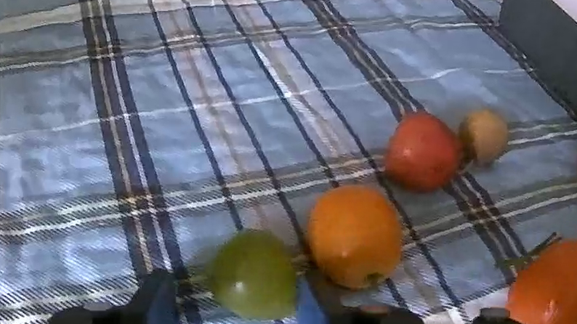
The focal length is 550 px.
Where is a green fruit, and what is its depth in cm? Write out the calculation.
Position in the image: (251, 272)
Opposite edges: (252, 229), (252, 318)
Size in the image = 318 − 229 = 89 px
Real size ≈ 2.7 cm
Depth = focal length × real size / size in the image = 550 × 2.7 / 89 = 16.7 cm
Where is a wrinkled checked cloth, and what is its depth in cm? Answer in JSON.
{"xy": [13, 112], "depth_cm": 22.7}
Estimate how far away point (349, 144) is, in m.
0.225
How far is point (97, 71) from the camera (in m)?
0.251
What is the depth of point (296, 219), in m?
0.196
